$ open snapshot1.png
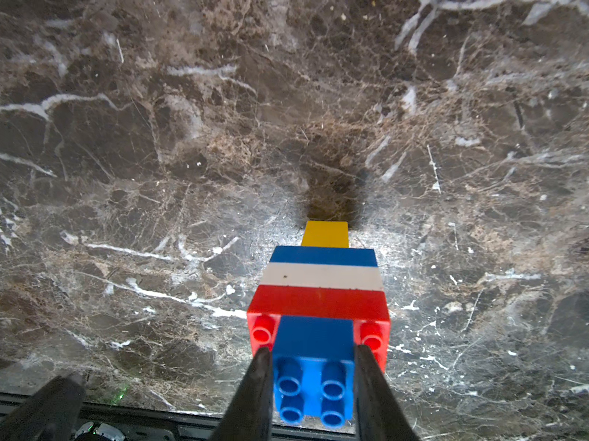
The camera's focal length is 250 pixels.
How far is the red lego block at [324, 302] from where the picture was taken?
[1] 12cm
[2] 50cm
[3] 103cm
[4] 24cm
1
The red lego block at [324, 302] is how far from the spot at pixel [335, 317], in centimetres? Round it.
1cm
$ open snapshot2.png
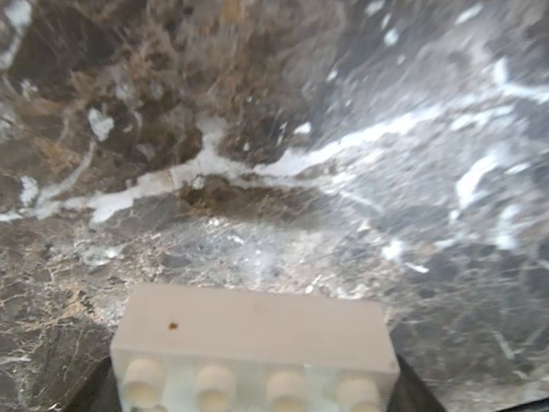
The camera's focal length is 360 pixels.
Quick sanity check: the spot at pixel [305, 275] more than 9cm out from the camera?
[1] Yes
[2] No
1
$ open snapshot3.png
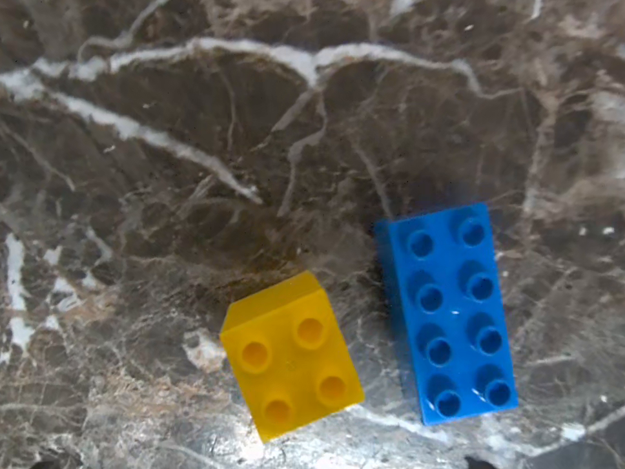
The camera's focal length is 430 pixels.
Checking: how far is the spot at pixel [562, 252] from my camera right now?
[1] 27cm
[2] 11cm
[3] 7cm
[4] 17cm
4
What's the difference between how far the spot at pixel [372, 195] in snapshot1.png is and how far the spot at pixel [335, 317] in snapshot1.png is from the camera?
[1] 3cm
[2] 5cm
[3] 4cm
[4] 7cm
4
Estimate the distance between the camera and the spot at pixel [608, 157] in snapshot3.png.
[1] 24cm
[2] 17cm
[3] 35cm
2
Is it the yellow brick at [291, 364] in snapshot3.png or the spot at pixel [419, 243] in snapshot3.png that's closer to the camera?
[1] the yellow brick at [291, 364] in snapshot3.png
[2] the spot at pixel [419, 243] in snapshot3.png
1
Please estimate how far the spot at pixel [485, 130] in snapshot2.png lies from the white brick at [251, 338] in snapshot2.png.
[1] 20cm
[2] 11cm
2
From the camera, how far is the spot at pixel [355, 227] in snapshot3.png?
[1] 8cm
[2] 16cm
2
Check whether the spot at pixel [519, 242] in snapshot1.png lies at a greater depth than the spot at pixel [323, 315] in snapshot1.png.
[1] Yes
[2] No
1
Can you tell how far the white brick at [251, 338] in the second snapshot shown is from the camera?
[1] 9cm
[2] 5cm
1
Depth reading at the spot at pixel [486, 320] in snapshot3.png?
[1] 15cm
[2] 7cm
1
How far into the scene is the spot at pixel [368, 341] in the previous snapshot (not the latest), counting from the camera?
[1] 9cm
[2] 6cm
1
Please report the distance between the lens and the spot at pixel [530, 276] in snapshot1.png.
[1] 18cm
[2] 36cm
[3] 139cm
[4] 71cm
1
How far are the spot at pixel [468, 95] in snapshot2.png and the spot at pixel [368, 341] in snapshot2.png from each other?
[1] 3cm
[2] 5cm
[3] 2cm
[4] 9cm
4
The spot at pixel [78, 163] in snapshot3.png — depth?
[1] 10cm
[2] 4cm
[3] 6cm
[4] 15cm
4
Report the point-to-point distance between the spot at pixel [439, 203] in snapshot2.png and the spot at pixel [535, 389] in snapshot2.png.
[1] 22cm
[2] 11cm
2
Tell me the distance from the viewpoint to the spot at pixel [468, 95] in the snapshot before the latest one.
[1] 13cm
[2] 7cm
1
